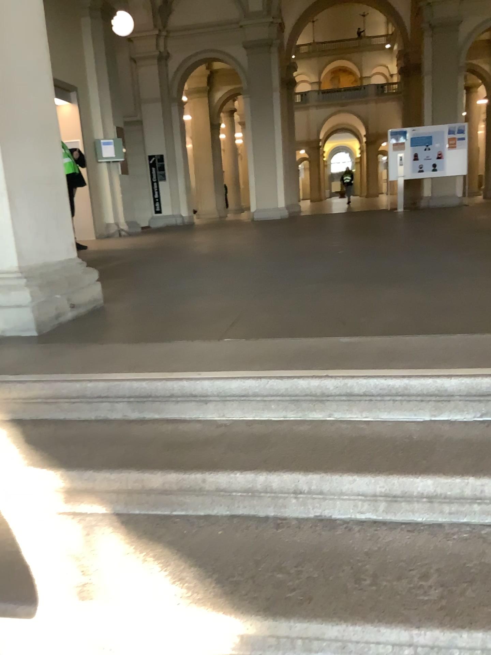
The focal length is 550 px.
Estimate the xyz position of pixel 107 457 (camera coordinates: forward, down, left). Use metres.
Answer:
(1.51, 0.38, 0.38)

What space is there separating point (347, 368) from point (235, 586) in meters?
0.71

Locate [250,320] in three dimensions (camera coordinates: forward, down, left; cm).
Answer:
(235, 0, -3)

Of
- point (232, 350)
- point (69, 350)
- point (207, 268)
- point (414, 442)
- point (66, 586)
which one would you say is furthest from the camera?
point (207, 268)

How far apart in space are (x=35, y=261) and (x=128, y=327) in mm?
554

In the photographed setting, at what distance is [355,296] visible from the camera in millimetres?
2705

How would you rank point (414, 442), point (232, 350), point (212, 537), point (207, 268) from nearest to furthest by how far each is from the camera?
point (212, 537) → point (414, 442) → point (232, 350) → point (207, 268)

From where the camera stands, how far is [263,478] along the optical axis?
53.8 inches

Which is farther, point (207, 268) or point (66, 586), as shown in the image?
point (207, 268)

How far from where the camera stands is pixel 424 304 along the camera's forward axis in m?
2.44

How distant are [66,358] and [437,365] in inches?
49.5

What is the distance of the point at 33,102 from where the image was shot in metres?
2.52

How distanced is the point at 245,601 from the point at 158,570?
0.75 feet

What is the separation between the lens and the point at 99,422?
175cm

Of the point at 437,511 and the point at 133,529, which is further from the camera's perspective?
the point at 133,529

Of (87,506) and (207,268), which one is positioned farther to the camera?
(207,268)

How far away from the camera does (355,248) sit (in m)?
4.69

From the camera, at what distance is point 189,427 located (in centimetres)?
167

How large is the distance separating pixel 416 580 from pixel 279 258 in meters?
3.35

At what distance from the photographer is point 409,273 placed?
10.9 ft

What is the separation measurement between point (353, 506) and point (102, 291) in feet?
7.99

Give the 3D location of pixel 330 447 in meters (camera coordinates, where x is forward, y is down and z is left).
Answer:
(1.48, 0.35, -0.23)

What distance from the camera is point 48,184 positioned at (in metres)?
2.62
